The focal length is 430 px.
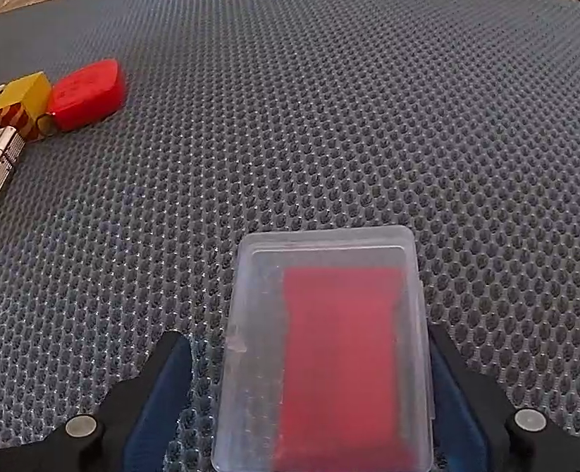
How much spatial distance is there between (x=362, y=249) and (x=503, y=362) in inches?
2.40

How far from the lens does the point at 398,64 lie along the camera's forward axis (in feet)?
0.711

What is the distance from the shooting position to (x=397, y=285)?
0.371 ft

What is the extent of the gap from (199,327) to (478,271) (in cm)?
9.8

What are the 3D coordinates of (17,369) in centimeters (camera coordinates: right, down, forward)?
(-11.0, 5.4, 14.4)

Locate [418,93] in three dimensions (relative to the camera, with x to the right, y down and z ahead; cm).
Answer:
(6.3, -7.0, 19.8)

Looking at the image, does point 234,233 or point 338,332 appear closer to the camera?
point 338,332

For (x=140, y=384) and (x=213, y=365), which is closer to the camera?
(x=140, y=384)

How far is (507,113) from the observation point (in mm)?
181

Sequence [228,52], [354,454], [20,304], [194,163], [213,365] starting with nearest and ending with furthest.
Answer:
[354,454] → [213,365] → [20,304] → [194,163] → [228,52]

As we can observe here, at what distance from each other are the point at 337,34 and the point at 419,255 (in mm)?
159

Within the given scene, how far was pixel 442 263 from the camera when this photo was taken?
144 mm

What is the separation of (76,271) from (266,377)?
0.107 meters

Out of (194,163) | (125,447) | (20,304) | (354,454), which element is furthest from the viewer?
(194,163)

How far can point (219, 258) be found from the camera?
0.159m

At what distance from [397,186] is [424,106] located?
5.3cm

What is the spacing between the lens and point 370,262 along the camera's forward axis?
11.9cm

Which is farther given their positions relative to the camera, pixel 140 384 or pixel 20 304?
pixel 20 304

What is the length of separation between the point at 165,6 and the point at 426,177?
272 mm

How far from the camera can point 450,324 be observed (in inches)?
5.15

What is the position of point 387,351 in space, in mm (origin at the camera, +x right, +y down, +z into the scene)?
(24, 28, 102)

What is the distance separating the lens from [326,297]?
0.114 m

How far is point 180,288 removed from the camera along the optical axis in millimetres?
154
